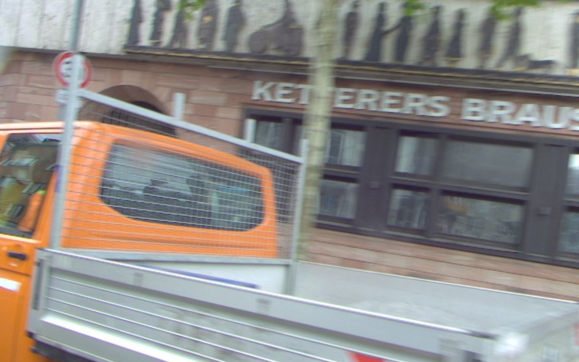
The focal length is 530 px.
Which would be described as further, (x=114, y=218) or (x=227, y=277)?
(x=227, y=277)

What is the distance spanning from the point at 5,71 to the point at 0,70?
29 centimetres

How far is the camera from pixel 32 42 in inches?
523

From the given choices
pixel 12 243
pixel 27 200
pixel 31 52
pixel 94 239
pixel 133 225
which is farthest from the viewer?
pixel 31 52

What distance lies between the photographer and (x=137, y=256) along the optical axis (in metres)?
2.72

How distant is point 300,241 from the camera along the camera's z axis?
12.5ft

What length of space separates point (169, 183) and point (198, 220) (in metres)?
0.27

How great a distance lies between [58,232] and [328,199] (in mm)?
1901

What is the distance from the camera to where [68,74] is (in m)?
8.93

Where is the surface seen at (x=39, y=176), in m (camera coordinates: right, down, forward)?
(-1.39, -0.01, 3.17)

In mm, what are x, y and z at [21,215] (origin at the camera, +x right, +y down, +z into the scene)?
(-1523, 204, 3215)

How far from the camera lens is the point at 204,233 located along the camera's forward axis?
3009 mm

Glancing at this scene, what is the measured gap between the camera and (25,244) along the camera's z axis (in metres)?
2.99

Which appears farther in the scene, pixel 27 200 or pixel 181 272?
pixel 27 200

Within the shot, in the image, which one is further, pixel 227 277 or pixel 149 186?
pixel 227 277

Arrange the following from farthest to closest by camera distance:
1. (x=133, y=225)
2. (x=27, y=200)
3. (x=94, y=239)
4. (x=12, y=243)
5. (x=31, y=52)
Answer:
(x=31, y=52)
(x=27, y=200)
(x=12, y=243)
(x=133, y=225)
(x=94, y=239)

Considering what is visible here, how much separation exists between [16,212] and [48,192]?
39cm

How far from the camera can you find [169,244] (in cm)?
286

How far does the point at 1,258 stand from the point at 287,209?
1.64 meters

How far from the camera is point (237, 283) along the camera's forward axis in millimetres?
3227

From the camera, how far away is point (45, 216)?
3444 millimetres

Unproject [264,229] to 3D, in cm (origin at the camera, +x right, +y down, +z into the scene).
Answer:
(-15, 31, 339)

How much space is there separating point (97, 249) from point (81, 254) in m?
0.19
